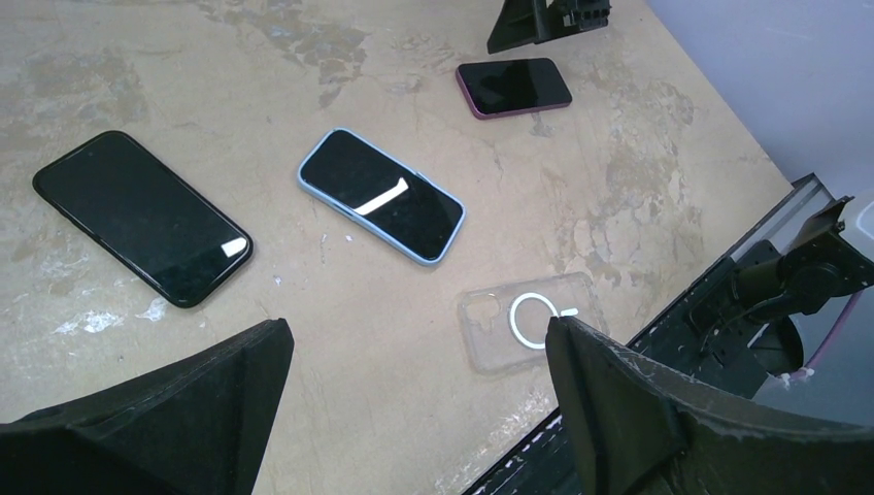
What lateral correction lines the TCP up with the purple-edged phone at (508, 87) (meters)? Answer: 0.084m right
Would the gripper still be short of the purple-edged phone at (508, 87) after advancing 0.2m in the direction it points? Answer: Yes
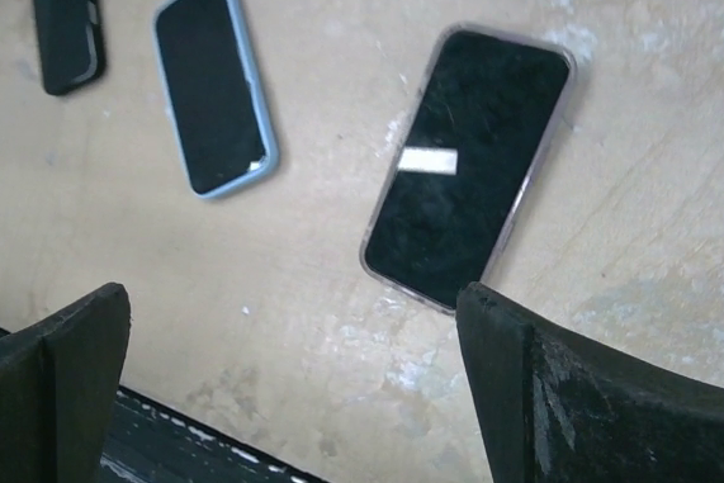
What lateral correction lines the TCP up with the black phone at (70, 48) (meters)? Answer: 0.193m left
Would the gripper still be short of the black phone at (70, 48) after advancing 0.2m in the direction it points? Answer: Yes
